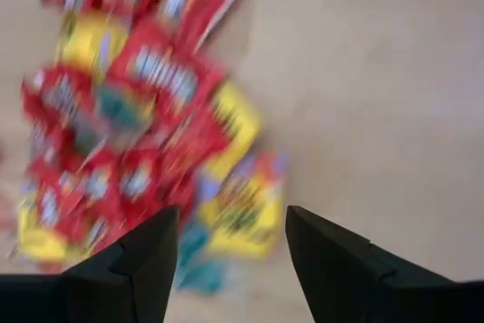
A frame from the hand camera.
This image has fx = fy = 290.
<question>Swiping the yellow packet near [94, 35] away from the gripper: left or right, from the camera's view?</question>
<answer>Left</answer>
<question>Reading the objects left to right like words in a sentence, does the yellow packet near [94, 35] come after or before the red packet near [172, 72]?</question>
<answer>Before</answer>
